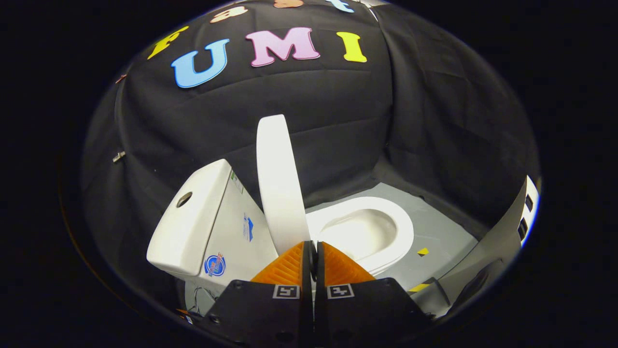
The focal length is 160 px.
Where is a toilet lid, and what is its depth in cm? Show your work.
Location: (279, 188)
Edge pixels: (259, 188), (298, 180)
Apparent size = √((298 − 259)² + (188 − 180)²) = 40 px
Physical size ≈ 3.4 cm
Distance = focal length × physical size / apparent size = 160 × 3.4 / 40 = 13.6 cm
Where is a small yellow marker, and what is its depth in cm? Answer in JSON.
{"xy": [423, 251], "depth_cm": 63.6}
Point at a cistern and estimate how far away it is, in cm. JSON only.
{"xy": [193, 217], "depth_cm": 17.7}
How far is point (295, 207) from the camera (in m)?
0.13
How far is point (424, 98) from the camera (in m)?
0.67
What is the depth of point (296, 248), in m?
0.12
